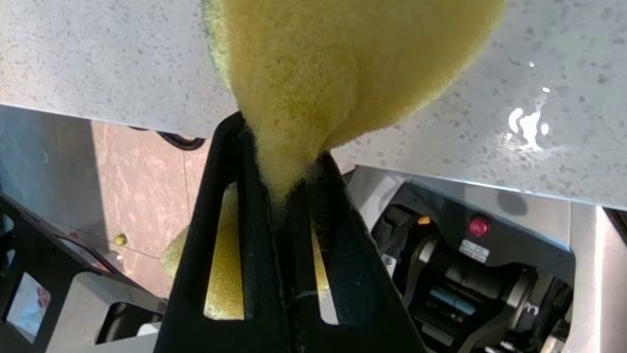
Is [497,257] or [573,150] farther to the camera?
[497,257]

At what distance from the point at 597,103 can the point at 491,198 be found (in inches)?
28.48

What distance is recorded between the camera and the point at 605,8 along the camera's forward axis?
0.835ft

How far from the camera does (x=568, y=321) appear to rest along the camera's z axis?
1.034m

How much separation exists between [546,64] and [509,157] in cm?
4.3

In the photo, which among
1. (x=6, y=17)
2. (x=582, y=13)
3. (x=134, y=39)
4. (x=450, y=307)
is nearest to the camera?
(x=582, y=13)

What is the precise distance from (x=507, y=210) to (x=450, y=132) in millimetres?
698

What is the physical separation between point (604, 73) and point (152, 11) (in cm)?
25.6

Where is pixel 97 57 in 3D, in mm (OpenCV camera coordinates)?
(-157, -86, 429)

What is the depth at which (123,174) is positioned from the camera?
6.103 feet

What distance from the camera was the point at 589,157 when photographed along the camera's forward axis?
0.274 meters

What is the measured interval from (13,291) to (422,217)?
684mm

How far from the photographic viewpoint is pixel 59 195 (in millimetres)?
2083

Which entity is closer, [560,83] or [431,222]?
[560,83]

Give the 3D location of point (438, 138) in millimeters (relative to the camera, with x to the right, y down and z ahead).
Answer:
(57, -18, 307)

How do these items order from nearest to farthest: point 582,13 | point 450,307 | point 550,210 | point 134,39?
point 582,13, point 134,39, point 550,210, point 450,307

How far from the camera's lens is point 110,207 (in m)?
1.939

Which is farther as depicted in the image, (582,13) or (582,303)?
(582,303)

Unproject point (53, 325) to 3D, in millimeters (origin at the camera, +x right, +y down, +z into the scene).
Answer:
(-244, 141, 556)

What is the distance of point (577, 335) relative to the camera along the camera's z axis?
0.956 metres

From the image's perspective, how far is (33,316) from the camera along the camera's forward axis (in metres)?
0.573

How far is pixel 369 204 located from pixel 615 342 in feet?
1.321

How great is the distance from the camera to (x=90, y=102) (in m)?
0.449
